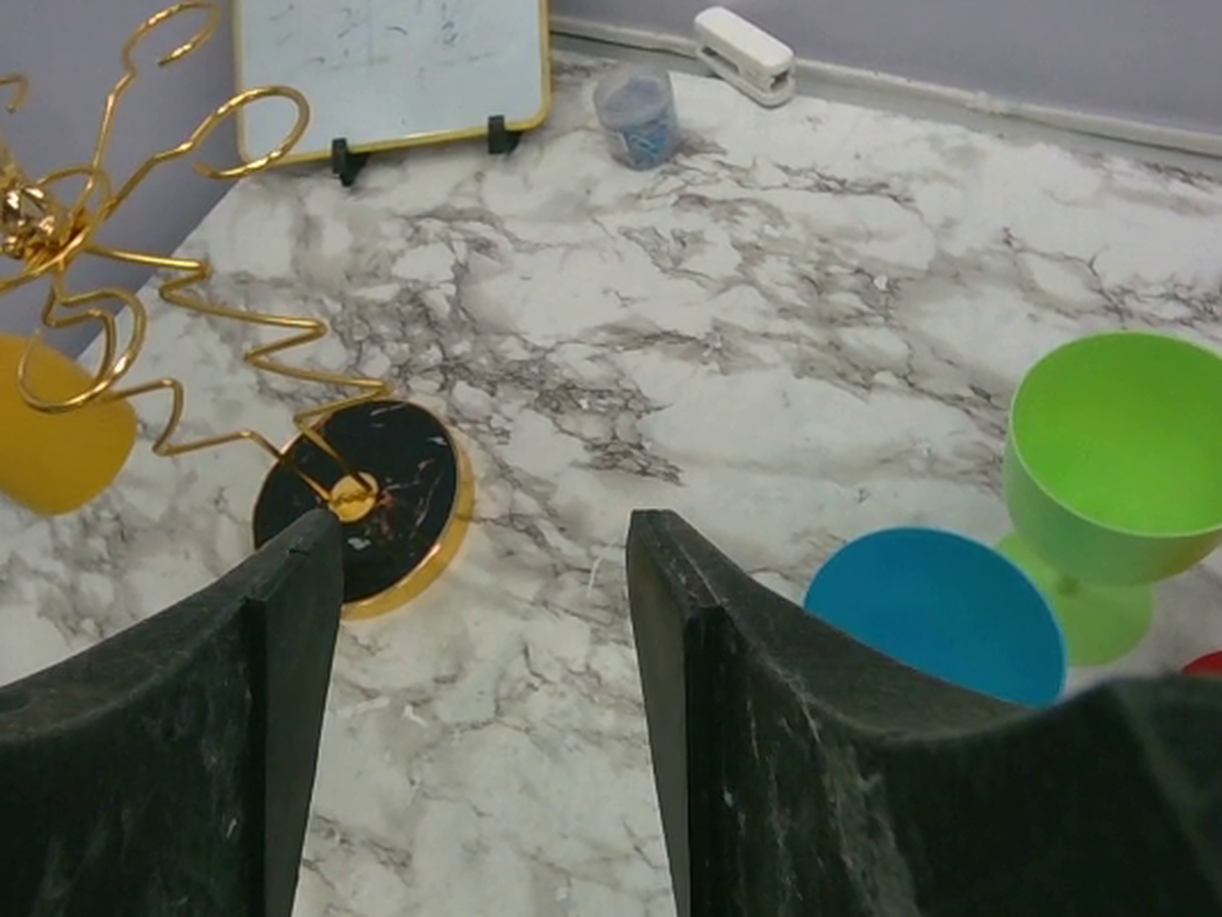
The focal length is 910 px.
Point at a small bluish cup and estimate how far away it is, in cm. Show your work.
Position in the image: (631, 99)
Edge pixels: (629, 66), (644, 169)
Size in pixels = sqrt((644 - 629)^2 + (169 - 66)^2) = 104 px
Actual size: about 7.9 cm
Distance = focal length * actual size / size in pixels = 910 * 7.9 / 104 = 69.1 cm
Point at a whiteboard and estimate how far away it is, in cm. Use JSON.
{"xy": [397, 8], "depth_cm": 76.1}
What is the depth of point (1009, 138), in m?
0.601
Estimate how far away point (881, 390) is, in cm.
53.5
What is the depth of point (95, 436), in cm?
48.9
